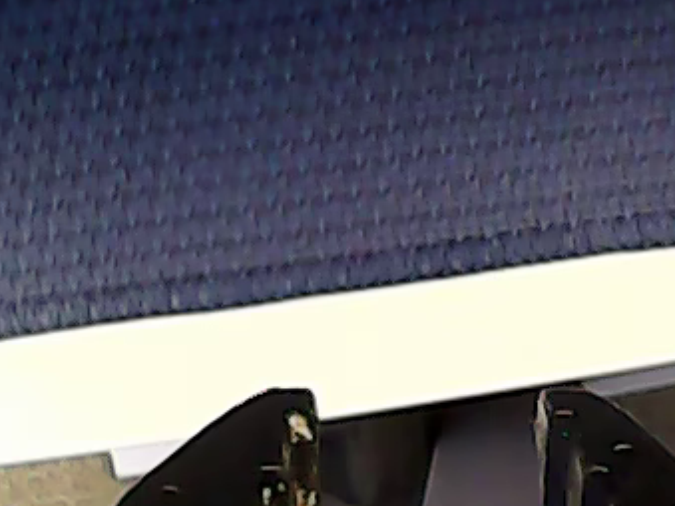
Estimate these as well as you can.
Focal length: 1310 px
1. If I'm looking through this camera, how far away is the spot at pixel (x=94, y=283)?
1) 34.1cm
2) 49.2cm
1
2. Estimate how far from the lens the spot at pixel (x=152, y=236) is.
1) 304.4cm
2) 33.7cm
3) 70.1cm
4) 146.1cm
2
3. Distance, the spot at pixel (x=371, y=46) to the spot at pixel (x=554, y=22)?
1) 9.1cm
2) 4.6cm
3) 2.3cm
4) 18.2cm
2
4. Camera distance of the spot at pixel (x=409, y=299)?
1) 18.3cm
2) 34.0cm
2
